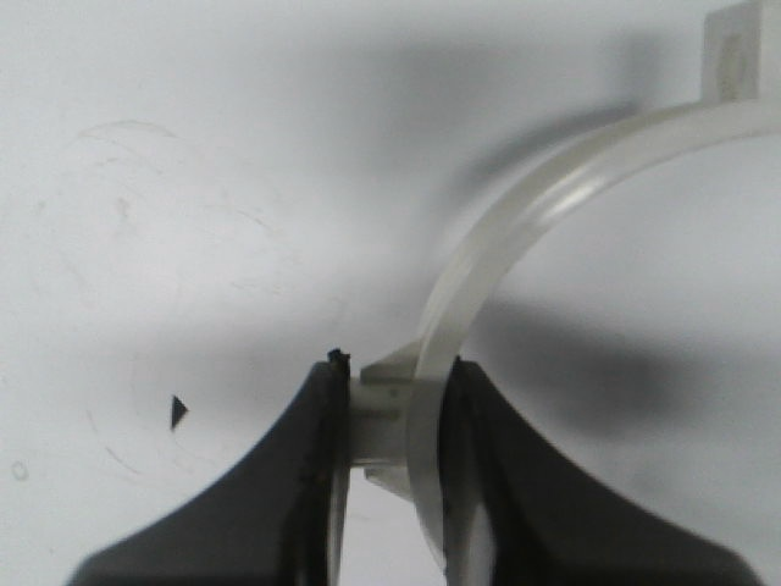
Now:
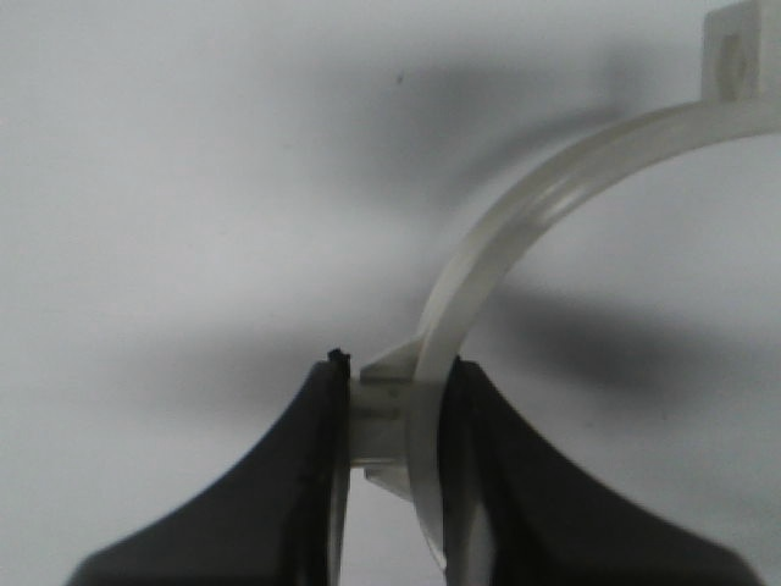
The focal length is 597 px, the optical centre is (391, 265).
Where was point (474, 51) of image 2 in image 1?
out of view
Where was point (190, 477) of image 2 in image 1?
out of view
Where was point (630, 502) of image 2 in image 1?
on the gripper
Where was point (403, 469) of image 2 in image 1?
moved
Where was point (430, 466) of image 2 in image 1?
moved
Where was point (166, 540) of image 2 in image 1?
on the gripper
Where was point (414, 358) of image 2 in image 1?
moved
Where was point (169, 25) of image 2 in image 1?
out of view
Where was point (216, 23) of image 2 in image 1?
out of view
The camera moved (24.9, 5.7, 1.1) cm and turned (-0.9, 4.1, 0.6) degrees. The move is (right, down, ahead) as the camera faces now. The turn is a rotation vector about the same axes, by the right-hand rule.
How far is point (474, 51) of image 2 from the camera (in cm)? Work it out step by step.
Match in image 1: out of view, so can't triangulate
Depth by eye ≈ 15.3 cm
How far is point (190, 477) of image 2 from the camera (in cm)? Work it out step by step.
Match in image 1: out of view, so can't triangulate
Depth by eye ≈ 17.6 cm
